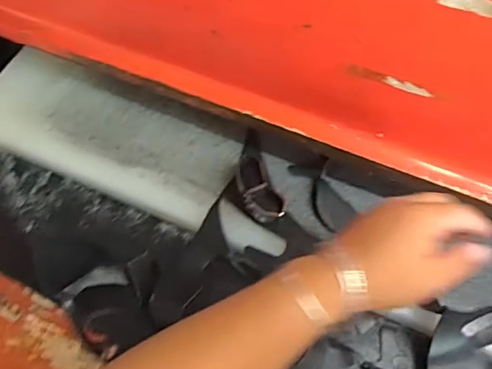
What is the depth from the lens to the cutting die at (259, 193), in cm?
53.5
